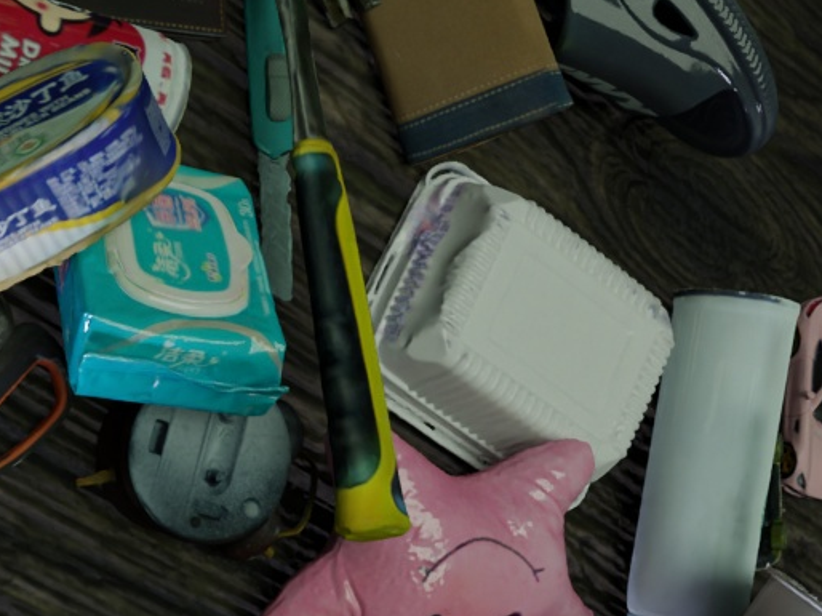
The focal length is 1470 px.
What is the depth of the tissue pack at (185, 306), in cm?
64.9
